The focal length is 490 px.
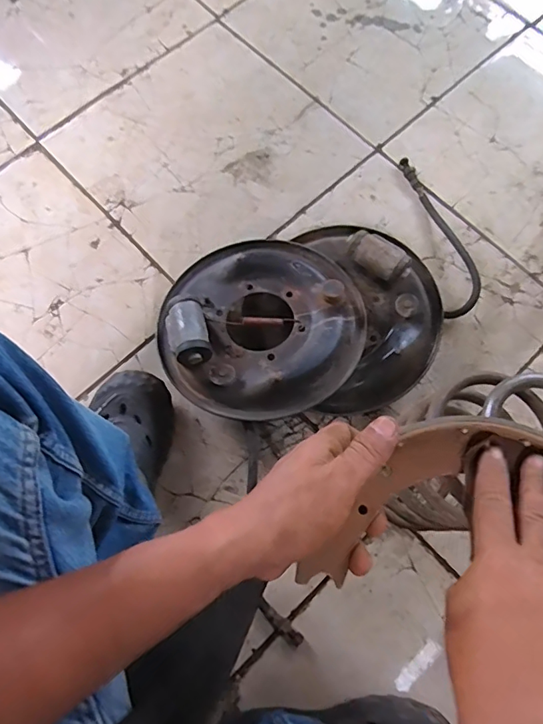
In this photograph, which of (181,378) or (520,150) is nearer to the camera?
(181,378)

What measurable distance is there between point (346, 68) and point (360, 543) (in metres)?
0.83

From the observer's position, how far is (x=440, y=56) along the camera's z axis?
857 mm

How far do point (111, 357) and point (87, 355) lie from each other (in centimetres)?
3.8

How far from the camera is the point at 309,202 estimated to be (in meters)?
0.78

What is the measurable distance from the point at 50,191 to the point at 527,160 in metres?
0.77

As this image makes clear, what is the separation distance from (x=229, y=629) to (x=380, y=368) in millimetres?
361

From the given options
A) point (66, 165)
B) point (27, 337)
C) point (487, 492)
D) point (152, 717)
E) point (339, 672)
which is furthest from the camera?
point (66, 165)

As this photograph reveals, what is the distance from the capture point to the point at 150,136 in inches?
32.04

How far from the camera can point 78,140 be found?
81.8 cm

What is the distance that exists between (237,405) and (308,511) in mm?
332

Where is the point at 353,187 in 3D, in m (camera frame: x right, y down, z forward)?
(0.132, -0.280, 0.784)

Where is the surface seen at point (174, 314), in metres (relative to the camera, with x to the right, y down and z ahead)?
(-0.125, -0.061, 0.627)

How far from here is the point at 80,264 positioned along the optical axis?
0.75 metres

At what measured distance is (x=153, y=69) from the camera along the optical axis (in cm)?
86.6

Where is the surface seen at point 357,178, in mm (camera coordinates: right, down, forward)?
(138, -297, 789)

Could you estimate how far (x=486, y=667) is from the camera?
0.26m

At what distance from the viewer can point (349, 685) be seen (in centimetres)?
59.3

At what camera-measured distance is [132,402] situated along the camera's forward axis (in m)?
0.63

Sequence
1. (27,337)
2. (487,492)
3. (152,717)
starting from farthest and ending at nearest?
1. (27,337)
2. (152,717)
3. (487,492)

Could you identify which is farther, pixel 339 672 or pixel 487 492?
pixel 339 672

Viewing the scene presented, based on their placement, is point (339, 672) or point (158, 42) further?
point (158, 42)

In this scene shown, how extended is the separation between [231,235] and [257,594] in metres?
0.52
